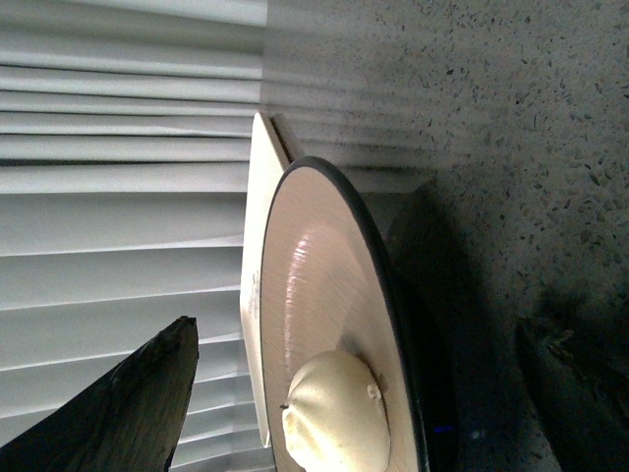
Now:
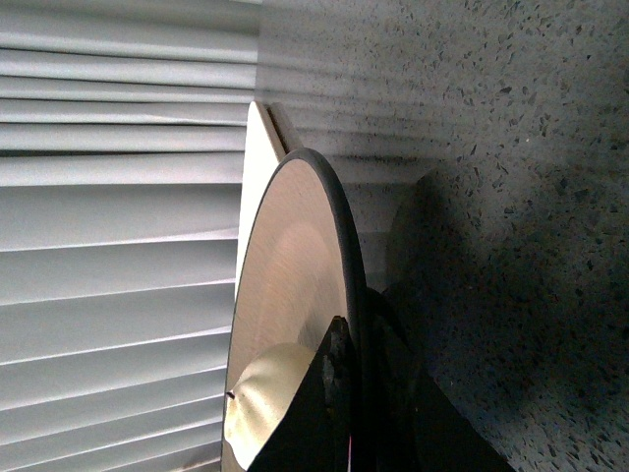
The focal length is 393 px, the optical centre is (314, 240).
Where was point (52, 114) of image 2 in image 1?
[66, 129]
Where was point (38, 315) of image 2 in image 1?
[48, 323]
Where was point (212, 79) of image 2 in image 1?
[219, 93]
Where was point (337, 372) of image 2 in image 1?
on the gripper
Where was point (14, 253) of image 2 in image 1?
[26, 262]
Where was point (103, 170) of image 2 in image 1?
[114, 181]
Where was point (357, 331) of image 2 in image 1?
on the gripper
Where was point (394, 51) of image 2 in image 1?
[391, 71]
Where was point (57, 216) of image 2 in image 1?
[69, 226]
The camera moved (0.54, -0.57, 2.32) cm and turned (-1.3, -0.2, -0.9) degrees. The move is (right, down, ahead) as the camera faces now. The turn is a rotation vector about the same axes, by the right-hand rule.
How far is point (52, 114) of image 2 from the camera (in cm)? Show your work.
In image 1: (66, 129)
Lens distortion: small
Corrected for the turn = (66, 129) rotated by (1.3, 0.2, 0.9) degrees = (68, 116)
Shift in x = 68 − 52 = 16 px
Pixels from centre = 68 − 314 = -246 px
Depth = (focal length × move right − pixels from centre × move ahead) / shift = (393 × 0.54 − (-246) × 2.32) / 16 = (212.22 − (-570.72)) / 16 = 782.94 / 16 = 48.9 cm
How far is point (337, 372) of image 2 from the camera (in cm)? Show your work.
In image 1: it moves with the camera, so can't triangulate
Depth by eye ≈ 7.5 cm
